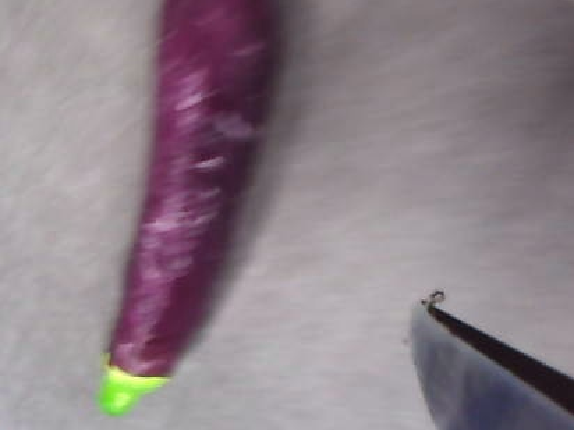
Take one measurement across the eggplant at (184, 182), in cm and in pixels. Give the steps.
Real span: about 3.5 cm
Endpoints: (146, 176), (246, 192)
Span in the image = sqrt((246 - 146)^2 + (192 - 176)^2) = 101 px
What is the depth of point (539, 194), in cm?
21.4
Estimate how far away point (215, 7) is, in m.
0.183
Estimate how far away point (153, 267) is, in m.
0.209
